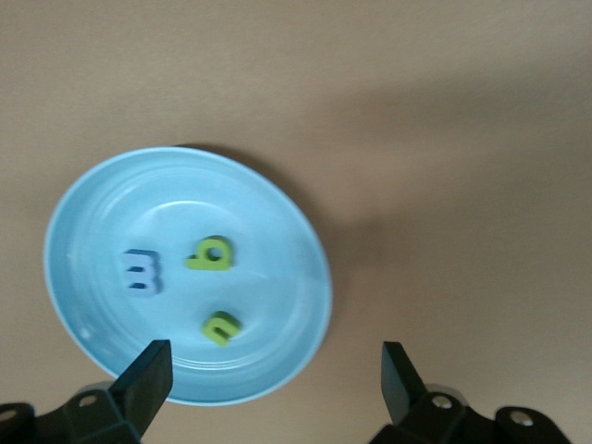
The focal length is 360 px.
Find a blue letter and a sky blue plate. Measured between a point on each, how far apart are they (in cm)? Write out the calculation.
Blue letter: pixel (141, 270), depth ≈ 26.3 cm
Sky blue plate: pixel (278, 306), depth ≈ 26.8 cm
Gap across the image ≈ 10.4 cm
Depth gap = 26.8 - 26.3 = 0.5 cm
Distance = √(gap across the image² + depth gap²) = √(10.4² + 0.5²) = 10.4 cm
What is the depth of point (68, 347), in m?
0.303
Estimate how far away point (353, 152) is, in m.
0.233
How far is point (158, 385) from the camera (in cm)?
13.7
